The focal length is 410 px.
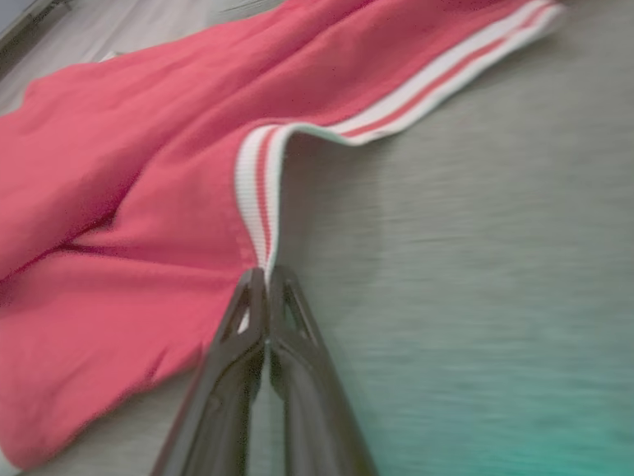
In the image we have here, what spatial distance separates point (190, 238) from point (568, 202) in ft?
0.333

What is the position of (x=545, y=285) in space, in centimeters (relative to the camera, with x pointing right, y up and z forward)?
(5.0, -1.1, 9.6)

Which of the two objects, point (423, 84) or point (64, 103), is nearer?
point (423, 84)

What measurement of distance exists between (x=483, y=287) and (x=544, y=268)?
0.014m

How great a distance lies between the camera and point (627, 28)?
5.47 inches

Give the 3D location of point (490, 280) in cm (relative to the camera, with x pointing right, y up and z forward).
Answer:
(4.0, -1.0, 10.0)

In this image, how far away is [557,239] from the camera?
0.102m

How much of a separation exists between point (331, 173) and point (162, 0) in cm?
210.2

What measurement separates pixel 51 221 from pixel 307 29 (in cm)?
12.1

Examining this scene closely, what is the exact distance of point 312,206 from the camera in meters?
0.129

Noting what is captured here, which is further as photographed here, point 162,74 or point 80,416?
point 162,74

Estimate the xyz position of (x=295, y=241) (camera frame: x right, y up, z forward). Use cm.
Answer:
(-0.7, -0.1, 12.2)

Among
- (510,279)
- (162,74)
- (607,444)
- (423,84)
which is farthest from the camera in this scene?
(162,74)

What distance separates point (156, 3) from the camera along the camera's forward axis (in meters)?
1.792

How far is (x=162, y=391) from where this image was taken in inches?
4.15

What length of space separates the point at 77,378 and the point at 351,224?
0.092 metres

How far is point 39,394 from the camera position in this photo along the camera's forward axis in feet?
0.354

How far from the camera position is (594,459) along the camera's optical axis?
0.248 ft

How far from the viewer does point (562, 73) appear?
0.440 ft

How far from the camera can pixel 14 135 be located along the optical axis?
23.1 centimetres

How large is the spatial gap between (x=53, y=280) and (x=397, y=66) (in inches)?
5.70

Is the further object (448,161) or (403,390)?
(448,161)

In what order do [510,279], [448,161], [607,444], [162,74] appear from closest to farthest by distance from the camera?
[607,444], [510,279], [448,161], [162,74]
